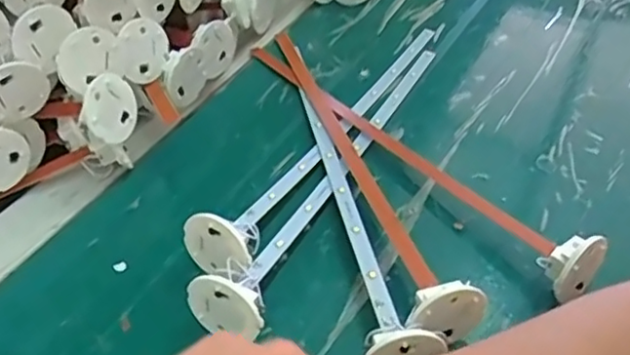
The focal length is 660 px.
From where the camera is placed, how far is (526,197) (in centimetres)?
39.6

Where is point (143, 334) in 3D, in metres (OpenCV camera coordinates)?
(-0.083, 0.076, 0.317)

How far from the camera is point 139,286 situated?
339mm

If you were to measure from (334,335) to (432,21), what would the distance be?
30.9cm

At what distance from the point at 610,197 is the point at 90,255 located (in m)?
0.308

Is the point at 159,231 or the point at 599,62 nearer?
the point at 159,231

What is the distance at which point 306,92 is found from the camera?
1.499 ft

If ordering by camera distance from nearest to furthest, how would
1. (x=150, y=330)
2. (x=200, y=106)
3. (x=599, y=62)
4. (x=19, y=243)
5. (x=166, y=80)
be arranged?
1. (x=150, y=330)
2. (x=19, y=243)
3. (x=166, y=80)
4. (x=200, y=106)
5. (x=599, y=62)

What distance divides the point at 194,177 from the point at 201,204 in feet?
0.079

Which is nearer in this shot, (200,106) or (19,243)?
(19,243)

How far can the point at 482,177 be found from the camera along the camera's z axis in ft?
1.333

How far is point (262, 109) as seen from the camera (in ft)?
1.472

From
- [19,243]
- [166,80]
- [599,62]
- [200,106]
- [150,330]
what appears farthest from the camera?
[599,62]

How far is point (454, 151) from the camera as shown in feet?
1.383

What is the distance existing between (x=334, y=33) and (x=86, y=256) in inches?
10.44

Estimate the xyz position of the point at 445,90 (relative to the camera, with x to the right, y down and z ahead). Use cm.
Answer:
(9.3, -6.2, 46.9)

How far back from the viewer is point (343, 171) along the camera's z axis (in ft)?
1.290

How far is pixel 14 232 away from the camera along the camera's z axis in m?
0.366

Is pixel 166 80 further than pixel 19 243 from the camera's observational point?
Yes

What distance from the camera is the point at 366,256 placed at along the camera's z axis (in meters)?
0.341

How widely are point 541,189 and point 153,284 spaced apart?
0.773 feet

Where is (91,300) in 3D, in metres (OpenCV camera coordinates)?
(-0.113, 0.063, 0.333)

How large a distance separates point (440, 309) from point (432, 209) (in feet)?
0.337
